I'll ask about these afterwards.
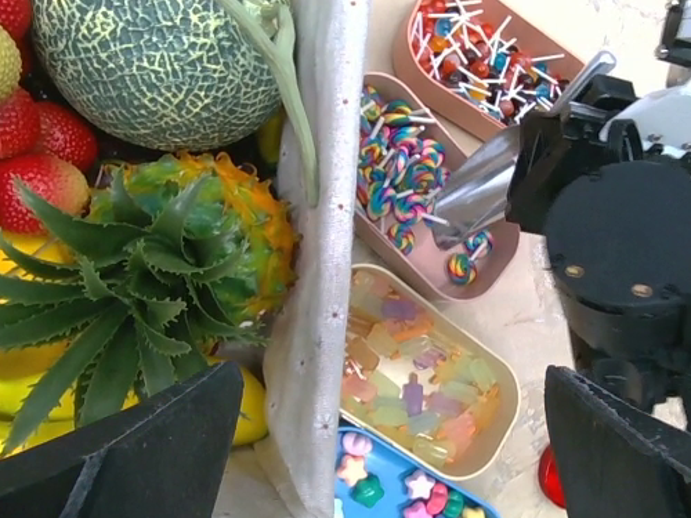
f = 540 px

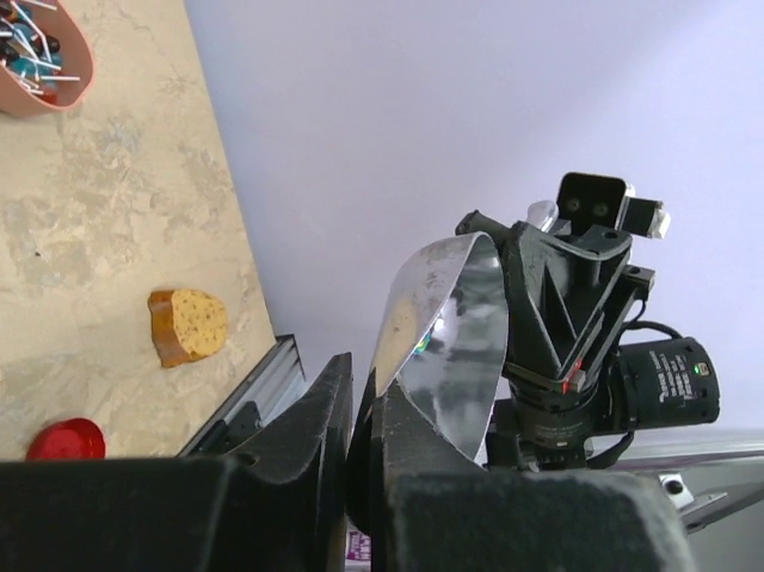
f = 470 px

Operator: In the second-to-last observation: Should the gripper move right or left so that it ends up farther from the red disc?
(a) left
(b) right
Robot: a
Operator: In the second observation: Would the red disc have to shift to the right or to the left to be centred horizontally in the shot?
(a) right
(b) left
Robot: a
